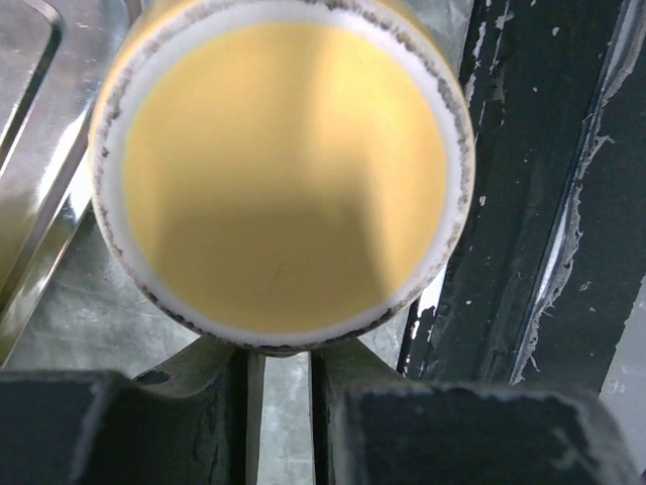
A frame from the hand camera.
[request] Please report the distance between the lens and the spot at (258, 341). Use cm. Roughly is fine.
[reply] Its depth is about 8 cm.
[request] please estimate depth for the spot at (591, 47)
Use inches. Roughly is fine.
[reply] 8 in.
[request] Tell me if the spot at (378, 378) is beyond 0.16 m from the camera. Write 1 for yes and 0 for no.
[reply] 0
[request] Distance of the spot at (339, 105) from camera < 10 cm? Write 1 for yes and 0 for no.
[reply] 1
